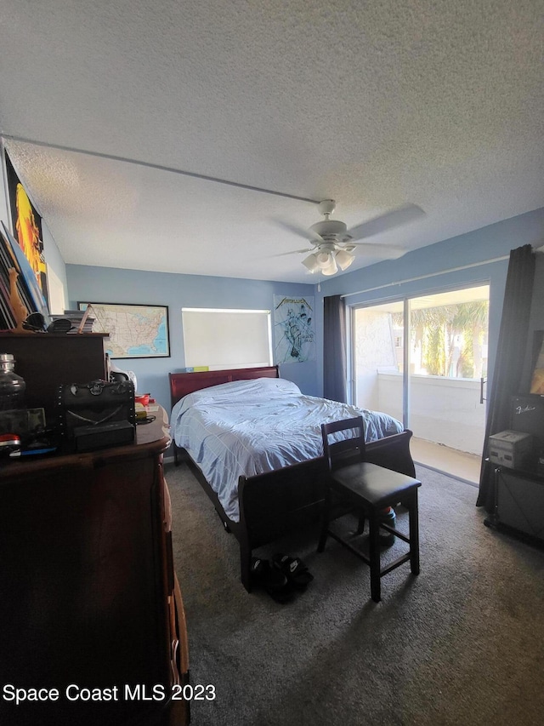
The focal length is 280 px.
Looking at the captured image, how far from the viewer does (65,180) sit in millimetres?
1700

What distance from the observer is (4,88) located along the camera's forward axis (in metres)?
1.10

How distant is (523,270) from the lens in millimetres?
2303

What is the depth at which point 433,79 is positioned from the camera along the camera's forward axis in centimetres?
113

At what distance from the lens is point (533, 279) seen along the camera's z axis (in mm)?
2311

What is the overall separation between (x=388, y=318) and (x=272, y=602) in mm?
3813

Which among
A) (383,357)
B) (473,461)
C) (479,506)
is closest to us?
(479,506)

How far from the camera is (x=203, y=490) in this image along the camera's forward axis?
3.01 meters

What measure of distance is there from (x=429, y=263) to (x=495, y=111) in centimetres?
196

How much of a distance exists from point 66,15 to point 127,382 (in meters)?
1.14

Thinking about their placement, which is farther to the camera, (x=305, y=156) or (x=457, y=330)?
(x=457, y=330)

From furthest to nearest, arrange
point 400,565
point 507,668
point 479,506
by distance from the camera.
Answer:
point 479,506, point 400,565, point 507,668

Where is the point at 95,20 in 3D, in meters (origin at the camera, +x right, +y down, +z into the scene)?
(-0.55, -1.07, 0.89)

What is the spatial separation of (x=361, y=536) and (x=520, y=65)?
2711 mm

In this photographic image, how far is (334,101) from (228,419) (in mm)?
2435

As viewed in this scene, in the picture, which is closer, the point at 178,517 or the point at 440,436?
the point at 178,517

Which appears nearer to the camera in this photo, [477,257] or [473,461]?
[477,257]

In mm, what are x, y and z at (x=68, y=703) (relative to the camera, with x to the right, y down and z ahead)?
(-571, 953, 798)

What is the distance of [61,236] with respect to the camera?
2477 mm

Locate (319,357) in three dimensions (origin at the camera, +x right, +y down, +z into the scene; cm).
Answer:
(81, -9, 486)

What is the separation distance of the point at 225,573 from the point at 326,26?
270cm

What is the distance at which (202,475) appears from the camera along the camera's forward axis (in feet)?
8.62

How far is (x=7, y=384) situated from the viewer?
0.85 m
